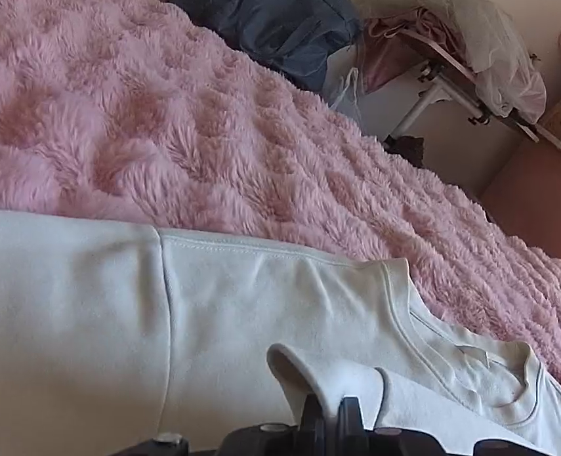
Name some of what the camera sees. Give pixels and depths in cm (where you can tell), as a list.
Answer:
- pink fluffy bedspread [64,90]: 32.0 cm
- dark blue bag [274,4]: 127.0 cm
- collar [497,378]: 34.0 cm
- sleeve [327,378]

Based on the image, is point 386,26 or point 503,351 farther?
point 386,26

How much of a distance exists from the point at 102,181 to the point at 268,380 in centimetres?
15.4

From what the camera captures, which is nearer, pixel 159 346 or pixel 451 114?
pixel 159 346

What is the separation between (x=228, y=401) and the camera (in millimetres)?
204

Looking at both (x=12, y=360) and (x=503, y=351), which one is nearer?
(x=12, y=360)

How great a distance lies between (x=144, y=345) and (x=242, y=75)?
533 millimetres

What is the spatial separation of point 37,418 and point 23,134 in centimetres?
18.1

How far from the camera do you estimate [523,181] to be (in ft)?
4.94

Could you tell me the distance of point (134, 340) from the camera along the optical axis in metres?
0.20

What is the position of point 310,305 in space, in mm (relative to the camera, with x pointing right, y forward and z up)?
(17, 288, -46)

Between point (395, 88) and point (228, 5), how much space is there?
2.065 ft

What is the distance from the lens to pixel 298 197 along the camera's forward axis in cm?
38.7

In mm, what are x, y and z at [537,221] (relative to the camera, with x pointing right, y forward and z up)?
(805, 1391, 38)

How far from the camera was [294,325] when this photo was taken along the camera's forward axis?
268 mm

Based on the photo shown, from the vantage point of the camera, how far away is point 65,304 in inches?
7.67

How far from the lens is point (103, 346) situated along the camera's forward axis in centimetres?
19.1

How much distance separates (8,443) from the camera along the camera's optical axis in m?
0.14
